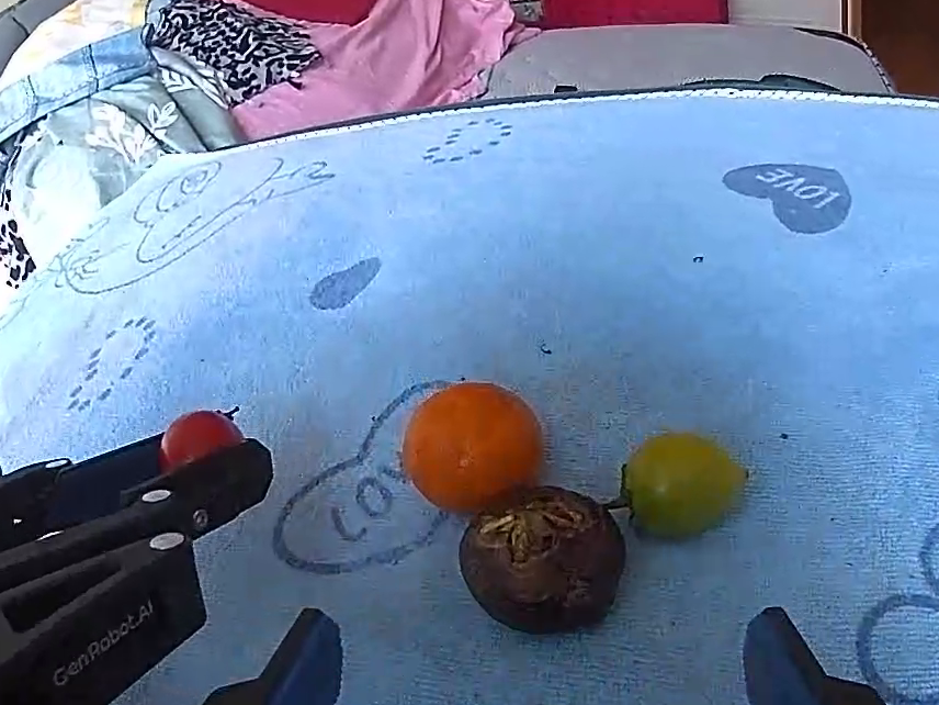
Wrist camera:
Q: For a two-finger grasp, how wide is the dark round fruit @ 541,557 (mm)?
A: Somewhere near 40 mm.
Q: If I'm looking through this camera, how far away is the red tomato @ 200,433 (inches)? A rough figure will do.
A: Approximately 7 in.
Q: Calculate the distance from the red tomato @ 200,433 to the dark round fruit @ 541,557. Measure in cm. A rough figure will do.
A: ~10 cm
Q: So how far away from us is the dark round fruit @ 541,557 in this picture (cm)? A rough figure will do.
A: The dark round fruit @ 541,557 sits about 16 cm away.
